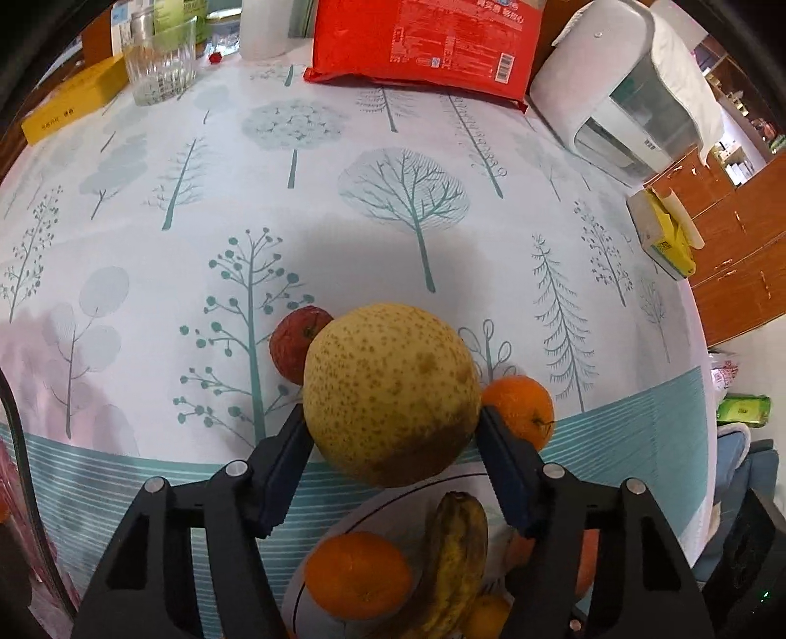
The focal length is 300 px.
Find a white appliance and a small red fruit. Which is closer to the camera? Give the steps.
White appliance: pixel (602, 118), depth: about 23.9 cm
Small red fruit: pixel (293, 335), depth: about 12.0 cm
Depths: 12.0 < 23.9
Closer: small red fruit
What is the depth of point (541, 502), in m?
0.07
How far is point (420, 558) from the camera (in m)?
0.13
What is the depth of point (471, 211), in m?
0.21
